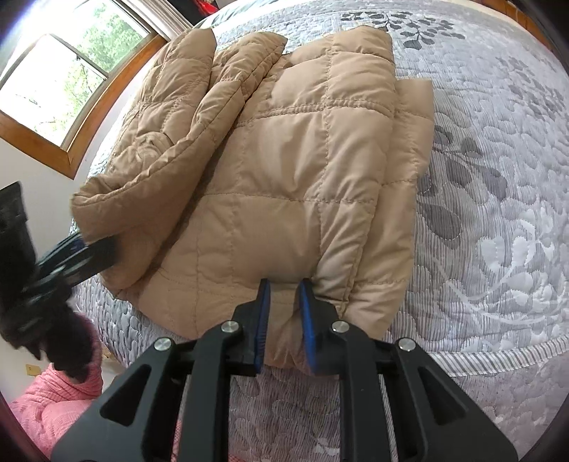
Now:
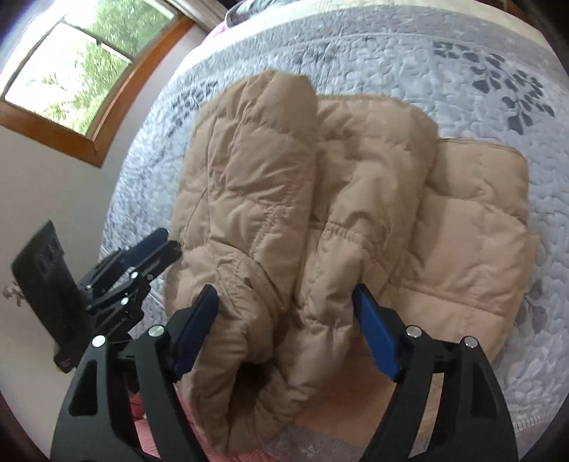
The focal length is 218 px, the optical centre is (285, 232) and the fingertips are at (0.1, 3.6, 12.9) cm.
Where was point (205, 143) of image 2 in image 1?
[143, 86]
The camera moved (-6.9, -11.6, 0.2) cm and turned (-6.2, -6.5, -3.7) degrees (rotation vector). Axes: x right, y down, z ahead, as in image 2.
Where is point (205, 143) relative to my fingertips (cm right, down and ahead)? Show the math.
Match in image 1: (143, 86)
Lens distortion: too large to triangulate
Depth: about 16.6 cm
Right of the camera: about -6.9 cm
Down from the camera: about -7.6 cm
Offset = (right, down, depth) - fingertips = (-6.9, -7.6, 16.6) - (0.1, 3.6, 12.9) = (-7.0, -11.2, 3.7) cm
Between the fingers? no
